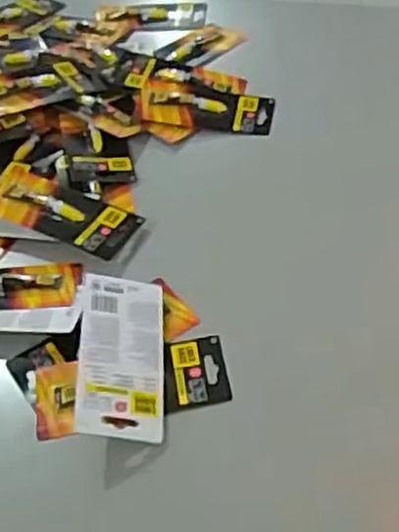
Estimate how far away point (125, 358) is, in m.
0.602
